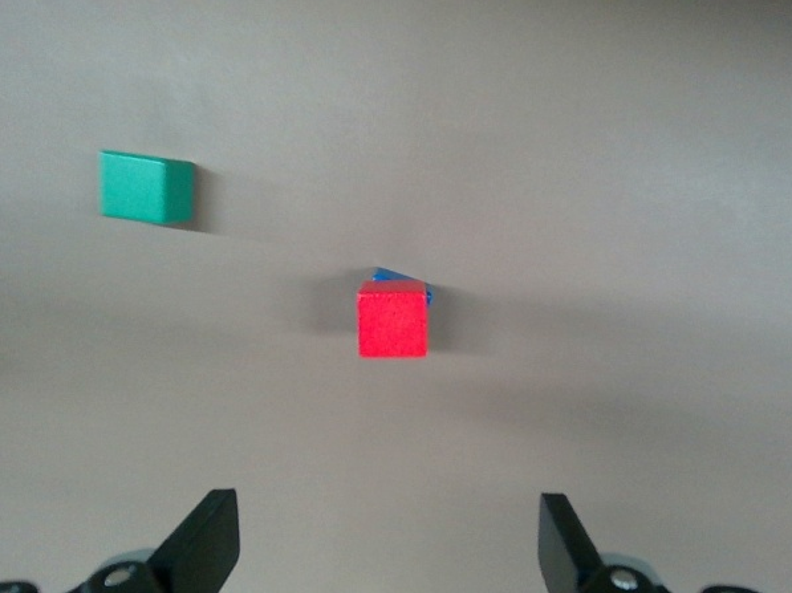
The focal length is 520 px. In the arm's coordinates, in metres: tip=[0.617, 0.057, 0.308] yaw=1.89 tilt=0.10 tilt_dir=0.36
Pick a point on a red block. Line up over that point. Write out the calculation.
Red block: at (390, 307)
Where the gripper would land: (408, 338)
Offset right in the image ≈ -0.013 m
Offset up in the image ≈ 0.024 m
Image right, in the arm's axes = (cos(yaw), sin(yaw)) = (cos(1.89), sin(1.89)) = (-0.314, 0.949)
Image up, in the arm's axes = (-sin(yaw), cos(yaw)) = (-0.949, -0.314)
Move = offset right · image right + offset up · image up = -0.013 · (-0.314, 0.949) + 0.024 · (-0.949, -0.314) = (-0.019, -0.020) m
Target = tip + move = (0.617, 0.057) + (-0.019, -0.020) = (0.598, 0.037) m
Length of the move = √((-0.019)² + (-0.020)²) = 0.028 m
Lined up already (within 0.02 m)? 0.028 ≥ 0.02, so no
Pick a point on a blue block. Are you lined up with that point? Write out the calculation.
Blue block: at (381, 273)
Where the gripper would land: (408, 338)
Offset right in the image ≈ -0.024 m
Offset up in the image ≈ 0.038 m
Image right, in the arm's axes = (cos(yaw), sin(yaw)) = (cos(1.89), sin(1.89)) = (-0.314, 0.949)
Image up, in the arm's axes = (-sin(yaw), cos(yaw)) = (-0.949, -0.314)
Move = offset right · image right + offset up · image up = -0.024 · (-0.314, 0.949) + 0.038 · (-0.949, -0.314) = (-0.029, -0.035) m
Target = tip + move = (0.617, 0.057) + (-0.029, -0.035) = (0.588, 0.022) m
Length of the move = √((-0.029)² + (-0.035)²) = 0.045 m
Lined up (within 0.02 m)? 0.045 ≥ 0.02, so no
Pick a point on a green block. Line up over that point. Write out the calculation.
Green block: at (142, 187)
Where the gripper would land: (408, 338)
Offset right in the image ≈ -0.201 m
Offset up in the image ≈ 0.111 m
Image right, in the arm's axes = (cos(yaw), sin(yaw)) = (cos(1.89), sin(1.89)) = (-0.314, 0.949)
Image up, in the arm's axes = (-sin(yaw), cos(yaw)) = (-0.949, -0.314)
Move = offset right · image right + offset up · image up = -0.201 · (-0.314, 0.949) + 0.111 · (-0.949, -0.314) = (-0.042, -0.226) m
Target = tip + move = (0.617, 0.057) + (-0.042, -0.226) = (0.575, -0.169) m
Length of the move = √((-0.042)² + (-0.226)²) = 0.230 m
Lined up already (within 0.02 m)? 0.230 ≥ 0.02, so no
